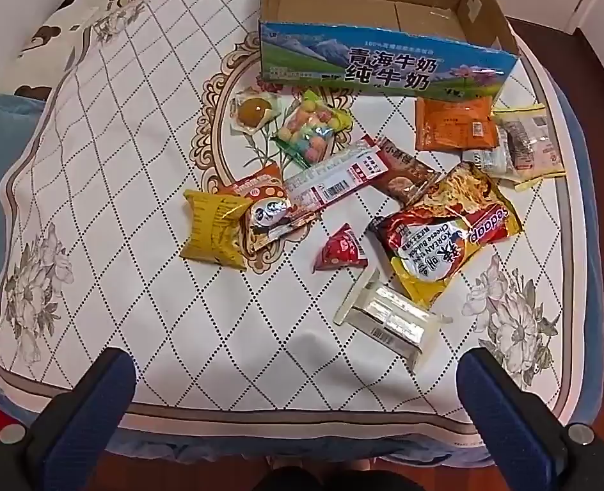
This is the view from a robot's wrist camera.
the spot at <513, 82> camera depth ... 506 mm
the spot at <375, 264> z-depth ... 440 mm
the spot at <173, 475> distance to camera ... 987 mm
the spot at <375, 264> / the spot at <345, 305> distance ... 58 mm
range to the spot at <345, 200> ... 465 mm
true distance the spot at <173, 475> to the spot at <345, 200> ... 1003 mm
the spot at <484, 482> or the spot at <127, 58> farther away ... the spot at <484, 482>
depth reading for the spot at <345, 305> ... 424 mm
